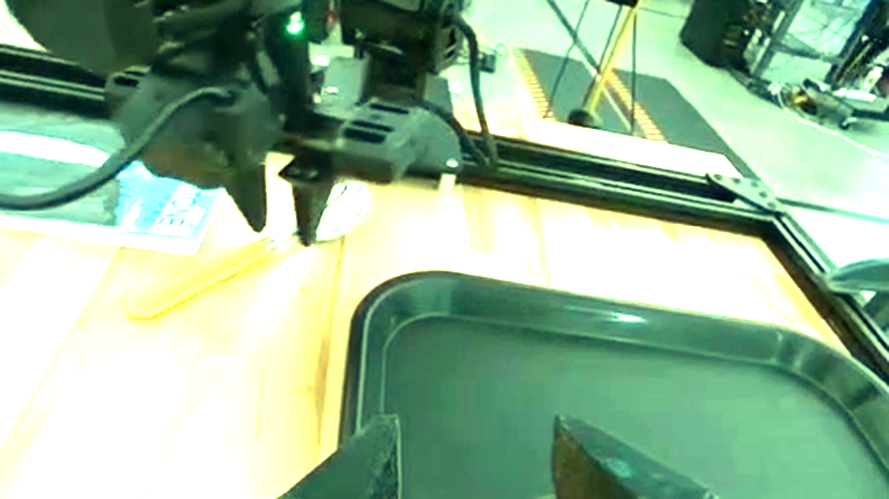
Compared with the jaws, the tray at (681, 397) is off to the right.
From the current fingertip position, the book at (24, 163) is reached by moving 28.3 centimetres left, 1.4 centimetres up and 33.7 centimetres forward.
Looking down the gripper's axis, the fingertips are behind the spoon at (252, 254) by 29.3 centimetres.
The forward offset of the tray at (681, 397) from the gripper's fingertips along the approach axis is 25.9 centimetres.
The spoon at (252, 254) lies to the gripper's left.
